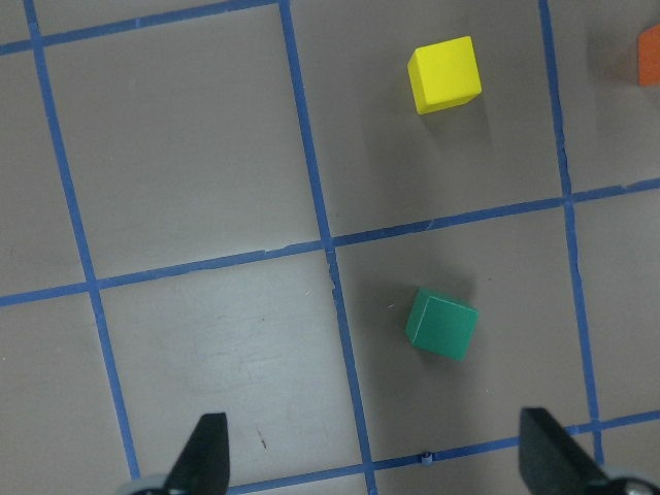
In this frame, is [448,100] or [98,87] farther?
[98,87]

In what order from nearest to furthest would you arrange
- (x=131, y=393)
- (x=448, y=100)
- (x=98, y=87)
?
(x=448, y=100) < (x=98, y=87) < (x=131, y=393)

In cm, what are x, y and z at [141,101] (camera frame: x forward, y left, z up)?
(46.0, 18.6, 14.0)

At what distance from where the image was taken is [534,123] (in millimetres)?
464

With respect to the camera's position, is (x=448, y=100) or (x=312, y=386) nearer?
(x=448, y=100)

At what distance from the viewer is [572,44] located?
0.457 metres

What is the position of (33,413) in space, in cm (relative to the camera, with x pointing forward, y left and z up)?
(49.0, 31.1, -17.2)

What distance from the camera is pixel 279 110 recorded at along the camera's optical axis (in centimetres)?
46.2

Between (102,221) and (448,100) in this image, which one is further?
(102,221)

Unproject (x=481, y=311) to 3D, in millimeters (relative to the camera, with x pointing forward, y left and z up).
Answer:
(483, -148, -66)

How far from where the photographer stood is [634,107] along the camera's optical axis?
1.520ft

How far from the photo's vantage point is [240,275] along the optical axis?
1.567 ft

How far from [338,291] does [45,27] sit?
1.245 ft

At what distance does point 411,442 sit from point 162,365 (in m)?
0.269

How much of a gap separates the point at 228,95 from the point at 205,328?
0.760 feet

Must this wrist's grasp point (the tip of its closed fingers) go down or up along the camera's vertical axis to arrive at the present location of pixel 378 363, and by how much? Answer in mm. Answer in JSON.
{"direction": "down", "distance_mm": 61}

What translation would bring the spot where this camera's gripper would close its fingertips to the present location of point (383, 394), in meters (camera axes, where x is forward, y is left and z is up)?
(0.331, -0.038, -0.094)

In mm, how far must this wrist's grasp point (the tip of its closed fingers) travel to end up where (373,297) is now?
322

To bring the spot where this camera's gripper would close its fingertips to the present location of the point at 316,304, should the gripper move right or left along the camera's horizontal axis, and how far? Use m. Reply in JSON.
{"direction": "left", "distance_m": 0.030}

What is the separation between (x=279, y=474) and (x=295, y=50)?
0.430m

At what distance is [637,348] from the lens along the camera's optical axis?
0.487 meters

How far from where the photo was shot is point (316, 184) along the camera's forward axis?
469 mm

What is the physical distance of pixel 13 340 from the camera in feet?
1.583

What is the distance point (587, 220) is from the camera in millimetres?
474

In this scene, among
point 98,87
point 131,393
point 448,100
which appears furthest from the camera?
point 131,393

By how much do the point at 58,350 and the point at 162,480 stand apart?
0.172 meters

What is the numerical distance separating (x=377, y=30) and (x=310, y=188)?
16.3 cm
